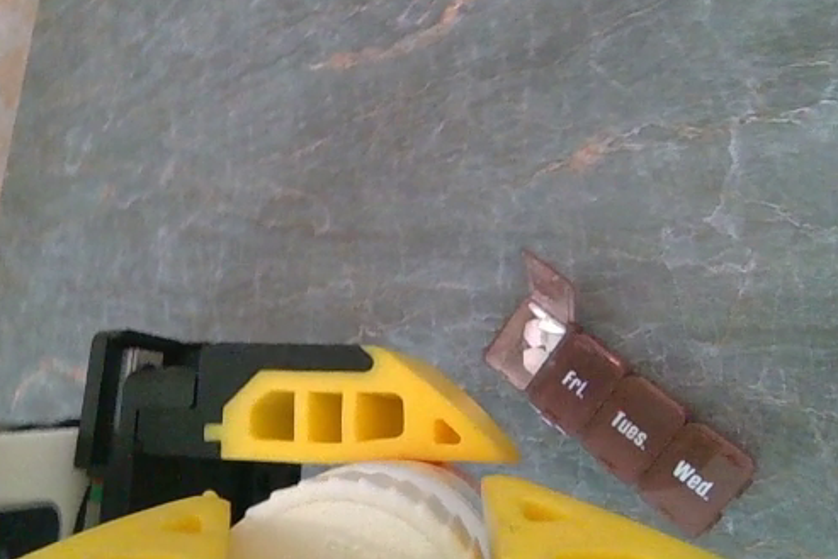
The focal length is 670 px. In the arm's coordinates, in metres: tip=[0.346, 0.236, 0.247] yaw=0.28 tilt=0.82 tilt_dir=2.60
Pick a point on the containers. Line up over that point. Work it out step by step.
Containers: pixel (617, 410)
Going straight down, the gripper lands at: (368, 514)
Gap right in the image ~ -0.023 m, after correcting for the viewing angle (in raw pixels, the point is right of the landing spot)
Gap up in the image ~ -0.004 m
Image right, in the arm's axes = (cos(yaw), sin(yaw)) = (cos(0.28), sin(0.28)) = (0.961, 0.276)
Image up, in the arm's axes = (-sin(yaw), cos(yaw)) = (-0.276, 0.961)
Move = gap right * image right + gap up * image up = -0.023 * (0.961, 0.276) + (-0.004) * (-0.276, 0.961) = (-0.021, -0.010) m
Target = tip + move = (0.346, 0.236) + (-0.021, -0.010) = (0.325, 0.226) m
Length of the move = sqrt((-0.021)**2 + (-0.010)**2) = 0.023 m
Lined up already (within 0.02 m)? 0.023 >= 0.02, so no
